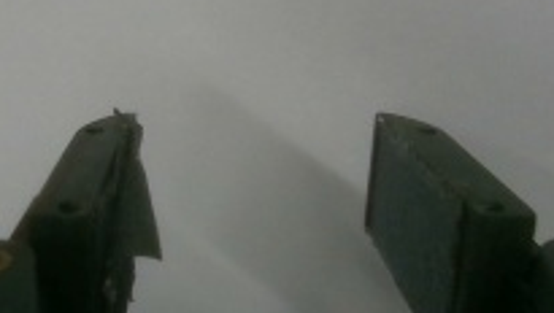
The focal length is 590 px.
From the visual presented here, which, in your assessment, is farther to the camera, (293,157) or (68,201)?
(293,157)

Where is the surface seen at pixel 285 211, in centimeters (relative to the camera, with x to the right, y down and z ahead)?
(0.1, 1.3, 14.5)

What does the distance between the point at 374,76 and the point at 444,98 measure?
1.7cm

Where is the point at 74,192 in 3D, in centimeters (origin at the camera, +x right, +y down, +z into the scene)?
(-2.7, 0.5, 7.6)

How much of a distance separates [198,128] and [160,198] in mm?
20

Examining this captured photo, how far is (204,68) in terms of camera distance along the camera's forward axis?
0.15 metres

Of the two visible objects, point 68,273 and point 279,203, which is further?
point 279,203

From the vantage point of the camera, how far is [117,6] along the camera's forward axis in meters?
0.15

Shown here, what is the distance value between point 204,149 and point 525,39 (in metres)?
0.08

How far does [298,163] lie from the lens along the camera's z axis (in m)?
0.15

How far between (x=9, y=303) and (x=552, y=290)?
59 millimetres

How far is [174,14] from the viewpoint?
0.502ft

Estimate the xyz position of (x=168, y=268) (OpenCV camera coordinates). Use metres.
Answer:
(-0.027, 0.028, 0.146)

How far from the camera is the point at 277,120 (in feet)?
0.48

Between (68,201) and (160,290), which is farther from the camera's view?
(160,290)

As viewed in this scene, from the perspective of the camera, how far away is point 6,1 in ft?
0.51

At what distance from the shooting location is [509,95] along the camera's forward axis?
5.68 inches

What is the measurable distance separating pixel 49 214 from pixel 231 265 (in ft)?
0.26

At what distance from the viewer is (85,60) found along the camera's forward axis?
153 millimetres

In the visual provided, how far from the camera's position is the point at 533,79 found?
14.5 cm

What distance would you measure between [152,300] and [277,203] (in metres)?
0.04
